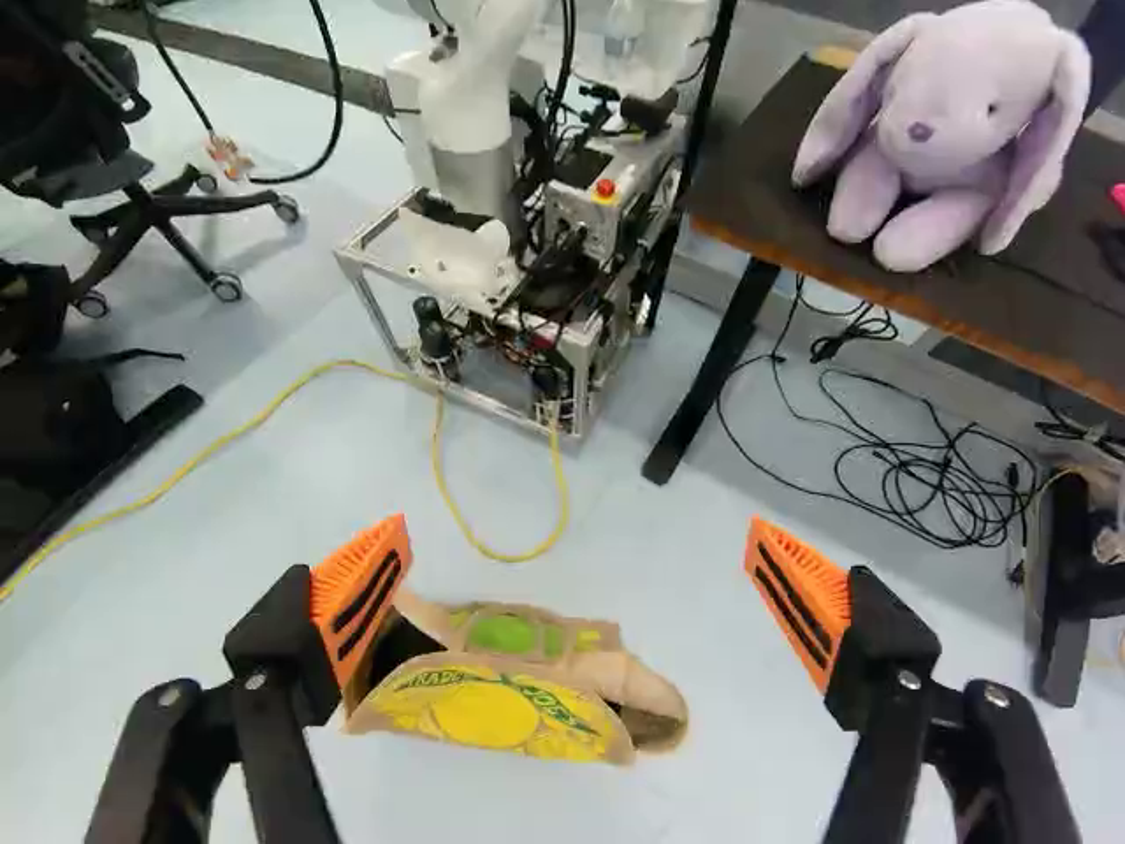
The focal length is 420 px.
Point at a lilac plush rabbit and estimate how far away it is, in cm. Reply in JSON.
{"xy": [958, 106], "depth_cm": 30.1}
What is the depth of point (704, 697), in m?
0.778
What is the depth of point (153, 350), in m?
1.128
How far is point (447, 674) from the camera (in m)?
0.563
